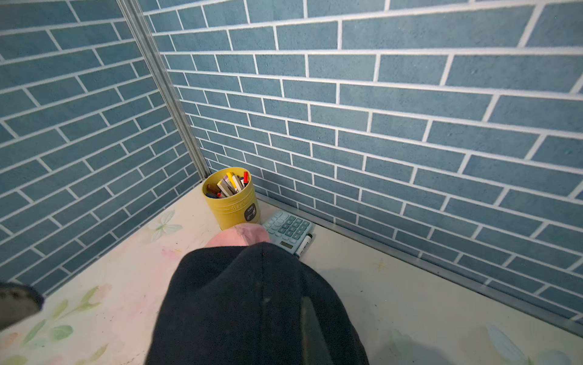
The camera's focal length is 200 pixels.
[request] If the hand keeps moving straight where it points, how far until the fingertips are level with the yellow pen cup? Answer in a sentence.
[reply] That'd be 33.2 cm.
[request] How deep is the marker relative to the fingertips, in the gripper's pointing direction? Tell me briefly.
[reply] 33.7 cm in the pointing direction.
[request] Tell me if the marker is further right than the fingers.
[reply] yep
